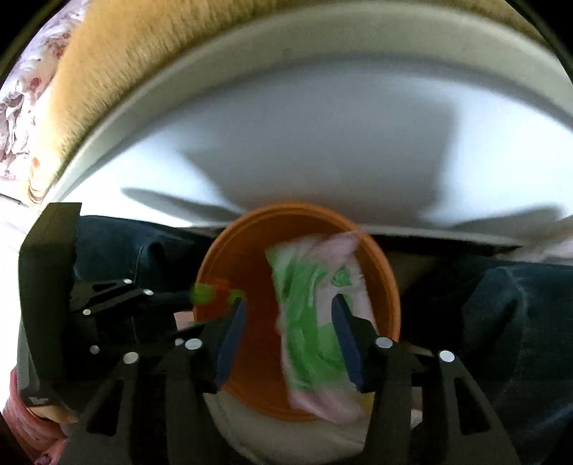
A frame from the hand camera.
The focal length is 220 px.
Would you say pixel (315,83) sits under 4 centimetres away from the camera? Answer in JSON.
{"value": false}
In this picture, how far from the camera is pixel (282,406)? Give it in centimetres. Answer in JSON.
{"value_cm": 20.3}
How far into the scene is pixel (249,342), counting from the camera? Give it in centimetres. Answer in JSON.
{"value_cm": 30.7}
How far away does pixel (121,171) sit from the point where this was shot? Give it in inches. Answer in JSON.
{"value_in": 7.6}
